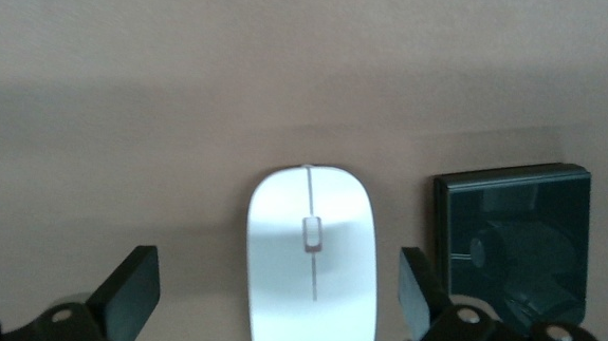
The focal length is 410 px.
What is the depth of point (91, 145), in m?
0.183
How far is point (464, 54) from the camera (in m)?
0.190
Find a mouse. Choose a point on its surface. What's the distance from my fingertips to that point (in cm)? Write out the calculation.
Where the fingertips would meet: at (278, 271), depth ≈ 16.4 cm
Mouse: at (312, 243), depth ≈ 17.4 cm
Forward = object depth − fingertip depth = 17.4 − 16.4 = 1.0 cm
Right of the fingertips ≈ 1.4 cm
Down from the fingertips ≈ -0.8 cm
Distance = √(forward² + right² + down²) = √(1.0² + 1.4² + (-0.8)²) = 1.9 cm
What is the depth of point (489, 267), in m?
0.192
